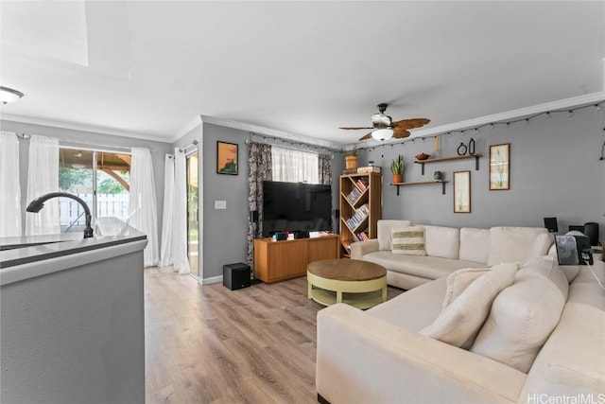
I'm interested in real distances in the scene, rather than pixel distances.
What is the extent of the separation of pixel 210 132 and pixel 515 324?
3911 millimetres

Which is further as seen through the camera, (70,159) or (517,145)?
(70,159)

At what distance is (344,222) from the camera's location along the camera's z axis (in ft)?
17.4

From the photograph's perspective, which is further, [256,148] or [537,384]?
[256,148]

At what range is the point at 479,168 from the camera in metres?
3.87

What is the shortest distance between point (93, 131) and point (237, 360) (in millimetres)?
4506

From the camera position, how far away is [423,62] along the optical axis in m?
2.36

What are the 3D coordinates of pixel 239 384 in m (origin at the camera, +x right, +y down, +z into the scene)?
(-0.43, 1.23, 1.79)

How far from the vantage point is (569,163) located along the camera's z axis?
3.17 m

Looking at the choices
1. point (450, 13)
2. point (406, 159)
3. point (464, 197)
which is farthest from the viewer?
point (406, 159)

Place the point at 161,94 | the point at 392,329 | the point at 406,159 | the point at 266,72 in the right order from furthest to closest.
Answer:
the point at 406,159, the point at 161,94, the point at 266,72, the point at 392,329

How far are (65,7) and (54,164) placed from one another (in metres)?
3.29

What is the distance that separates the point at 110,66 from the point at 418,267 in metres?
3.93

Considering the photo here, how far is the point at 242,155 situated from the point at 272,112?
965 mm

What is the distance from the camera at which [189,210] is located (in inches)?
180

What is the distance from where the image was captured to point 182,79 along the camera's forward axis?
2.67 m

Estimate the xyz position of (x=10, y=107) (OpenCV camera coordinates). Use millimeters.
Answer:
(-3784, -1227, 3434)

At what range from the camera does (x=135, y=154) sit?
4770mm

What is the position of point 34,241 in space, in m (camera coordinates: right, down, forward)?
(-1.58, 0.23, 1.56)

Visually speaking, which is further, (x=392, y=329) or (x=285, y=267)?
(x=285, y=267)

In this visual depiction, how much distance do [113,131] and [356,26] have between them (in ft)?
15.0

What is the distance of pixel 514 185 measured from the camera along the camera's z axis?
3564 mm

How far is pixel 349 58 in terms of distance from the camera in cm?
228
